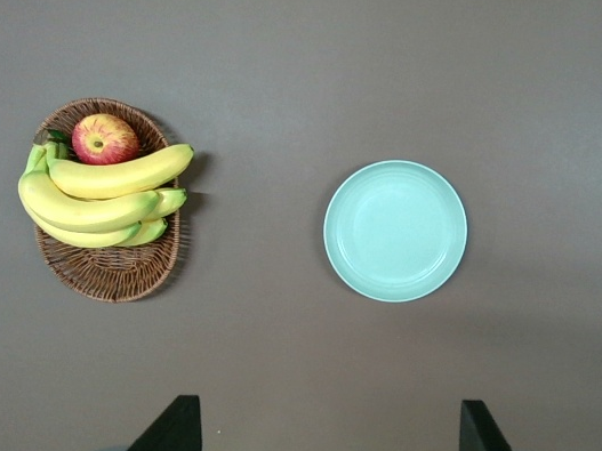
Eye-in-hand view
Keeping the pale mint-green plate at (x=395, y=231) where it is, which way must the brown wicker basket at (x=110, y=279) be moved to reach it, right or left?
right

Is the pale mint-green plate at (x=395, y=231) wider than 3.5 inches in width? Reply YES or NO.
YES

